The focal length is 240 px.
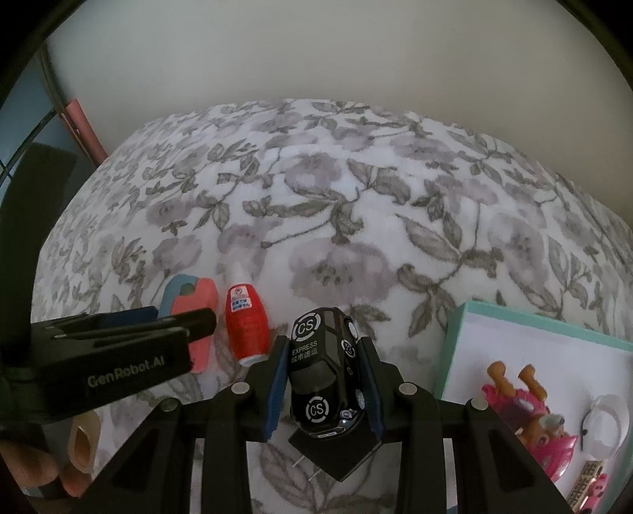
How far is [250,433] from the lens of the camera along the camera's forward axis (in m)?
0.066

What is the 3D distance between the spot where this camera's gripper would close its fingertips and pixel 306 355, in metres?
0.026

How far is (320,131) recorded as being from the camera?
271mm

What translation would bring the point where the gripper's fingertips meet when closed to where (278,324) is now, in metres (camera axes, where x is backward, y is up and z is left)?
(-0.034, 0.005, 0.030)

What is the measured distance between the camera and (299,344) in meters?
0.110

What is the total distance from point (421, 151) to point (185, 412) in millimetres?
299

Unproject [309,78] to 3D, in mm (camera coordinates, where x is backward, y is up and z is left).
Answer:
(-316, 349, 19)

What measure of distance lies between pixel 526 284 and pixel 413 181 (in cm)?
13.4

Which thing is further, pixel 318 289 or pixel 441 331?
pixel 318 289

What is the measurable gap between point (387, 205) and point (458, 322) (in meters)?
0.119

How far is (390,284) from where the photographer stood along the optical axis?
16.5 cm

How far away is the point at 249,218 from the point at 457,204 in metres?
0.187

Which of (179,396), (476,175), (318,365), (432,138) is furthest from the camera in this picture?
(432,138)

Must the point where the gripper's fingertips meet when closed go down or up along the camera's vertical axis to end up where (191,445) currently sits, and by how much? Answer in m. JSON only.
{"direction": "down", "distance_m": 0.023}

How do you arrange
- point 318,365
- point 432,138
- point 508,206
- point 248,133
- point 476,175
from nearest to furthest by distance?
point 318,365, point 508,206, point 476,175, point 432,138, point 248,133

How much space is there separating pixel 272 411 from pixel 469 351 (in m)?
0.127

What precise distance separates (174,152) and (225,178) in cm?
19.2

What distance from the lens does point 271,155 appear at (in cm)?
25.4

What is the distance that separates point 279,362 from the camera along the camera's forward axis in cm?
9.6

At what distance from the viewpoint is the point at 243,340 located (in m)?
0.141

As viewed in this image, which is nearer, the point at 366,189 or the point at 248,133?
the point at 366,189

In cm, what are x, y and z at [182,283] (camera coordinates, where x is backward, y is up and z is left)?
(-16.2, -0.3, 10.3)

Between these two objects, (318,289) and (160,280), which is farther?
(160,280)

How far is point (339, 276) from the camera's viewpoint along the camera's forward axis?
0.173 m

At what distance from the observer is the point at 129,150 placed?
406 mm

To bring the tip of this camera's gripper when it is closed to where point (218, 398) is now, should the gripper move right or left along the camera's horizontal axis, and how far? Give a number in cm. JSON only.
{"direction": "left", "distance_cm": 3.6}

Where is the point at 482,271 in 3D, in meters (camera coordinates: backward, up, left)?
(-0.159, 0.005, -0.125)
